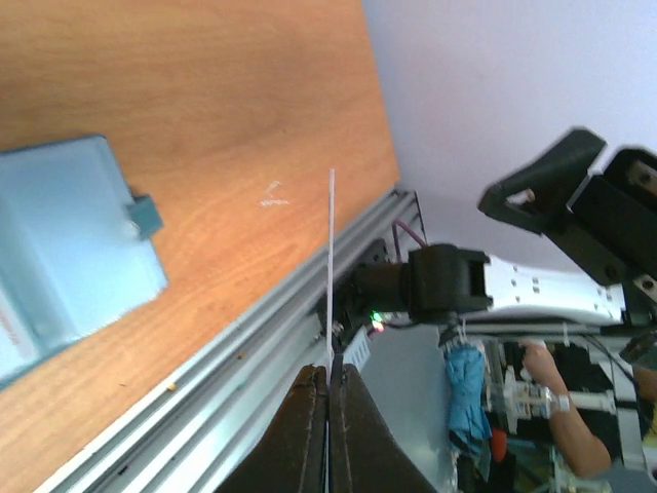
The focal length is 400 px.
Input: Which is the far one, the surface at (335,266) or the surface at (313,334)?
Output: surface at (335,266)
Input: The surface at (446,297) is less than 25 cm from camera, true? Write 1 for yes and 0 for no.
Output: 0
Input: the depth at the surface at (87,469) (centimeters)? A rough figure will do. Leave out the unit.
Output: 23
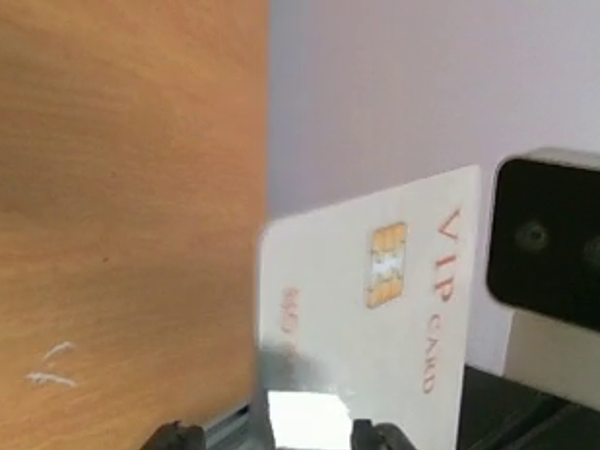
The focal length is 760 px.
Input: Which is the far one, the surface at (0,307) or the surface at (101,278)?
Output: surface at (101,278)
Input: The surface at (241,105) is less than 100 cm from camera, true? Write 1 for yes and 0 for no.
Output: 1
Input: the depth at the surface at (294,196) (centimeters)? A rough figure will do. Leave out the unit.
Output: 78
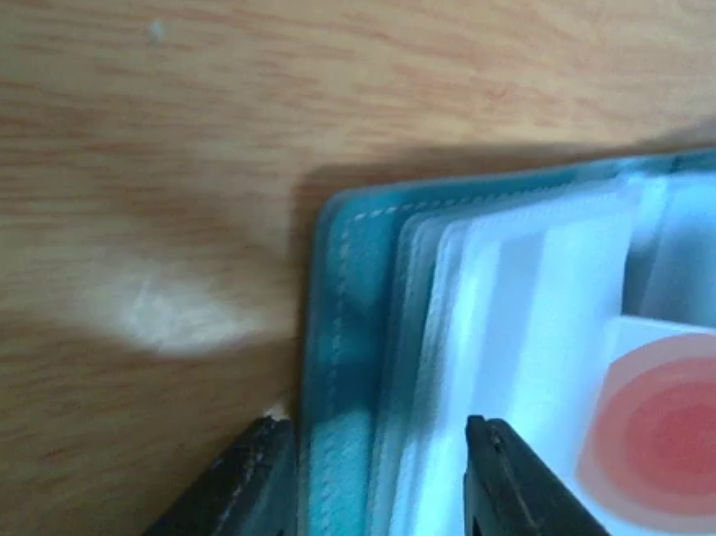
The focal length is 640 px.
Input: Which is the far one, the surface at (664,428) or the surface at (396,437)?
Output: surface at (664,428)
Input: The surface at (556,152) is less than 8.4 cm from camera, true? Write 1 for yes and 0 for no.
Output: 0
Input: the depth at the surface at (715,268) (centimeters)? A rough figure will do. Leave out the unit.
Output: 15
